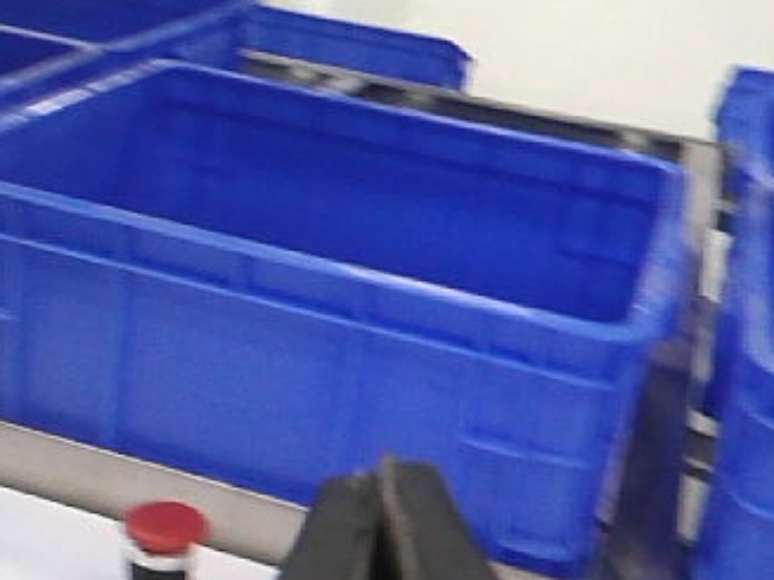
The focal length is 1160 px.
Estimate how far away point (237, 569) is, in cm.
63.4
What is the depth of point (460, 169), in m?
0.876
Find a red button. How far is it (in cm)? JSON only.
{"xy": [162, 526], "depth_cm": 51.6}
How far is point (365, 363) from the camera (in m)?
0.606
